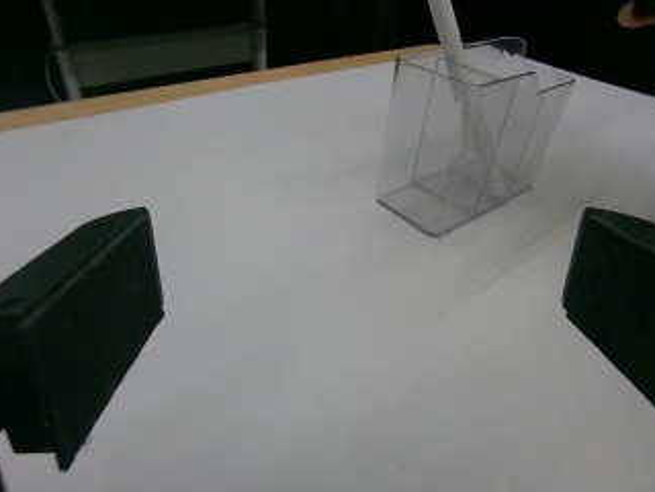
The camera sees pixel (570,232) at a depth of 31.7 cm.
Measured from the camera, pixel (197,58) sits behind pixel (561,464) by 164.0 cm.
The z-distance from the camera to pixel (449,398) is 20.5 cm.
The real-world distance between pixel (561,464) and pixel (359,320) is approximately 11.1 cm.
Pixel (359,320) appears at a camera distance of 24.1 cm.
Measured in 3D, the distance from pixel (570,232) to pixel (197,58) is 182.8 cm.
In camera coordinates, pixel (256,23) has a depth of 186.3 cm.
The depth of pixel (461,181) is 28.3 cm.
